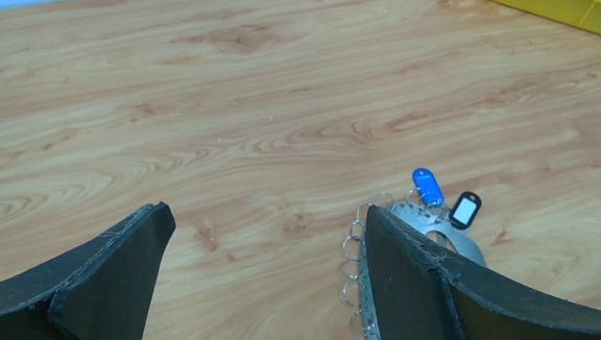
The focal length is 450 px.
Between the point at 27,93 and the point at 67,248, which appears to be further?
the point at 27,93

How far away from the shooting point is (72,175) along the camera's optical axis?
45.3 centimetres

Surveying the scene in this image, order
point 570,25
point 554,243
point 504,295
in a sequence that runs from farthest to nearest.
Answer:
point 570,25
point 554,243
point 504,295

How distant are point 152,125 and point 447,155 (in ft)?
1.073

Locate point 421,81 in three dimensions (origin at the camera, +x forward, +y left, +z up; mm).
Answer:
(566, -147, 109)

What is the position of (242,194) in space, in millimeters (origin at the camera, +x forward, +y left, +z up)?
(457, 60, -25)

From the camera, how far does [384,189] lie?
0.473 meters

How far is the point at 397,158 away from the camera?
0.497 m

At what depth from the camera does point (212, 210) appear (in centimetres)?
44.4

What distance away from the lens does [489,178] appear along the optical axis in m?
0.490

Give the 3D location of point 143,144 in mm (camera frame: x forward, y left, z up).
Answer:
(482, 172, 28)

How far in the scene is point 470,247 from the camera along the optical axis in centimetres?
43.4

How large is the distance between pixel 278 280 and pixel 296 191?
0.096 meters

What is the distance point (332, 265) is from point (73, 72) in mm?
390

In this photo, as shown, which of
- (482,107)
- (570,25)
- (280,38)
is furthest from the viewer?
(570,25)

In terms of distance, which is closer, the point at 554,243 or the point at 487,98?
the point at 554,243

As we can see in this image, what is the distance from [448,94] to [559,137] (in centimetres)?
13.0

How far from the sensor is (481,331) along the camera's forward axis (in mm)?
74

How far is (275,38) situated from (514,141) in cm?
31.6

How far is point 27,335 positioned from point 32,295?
12 mm

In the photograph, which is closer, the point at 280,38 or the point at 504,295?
the point at 504,295

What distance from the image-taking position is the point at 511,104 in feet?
1.820

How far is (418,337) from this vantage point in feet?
0.333
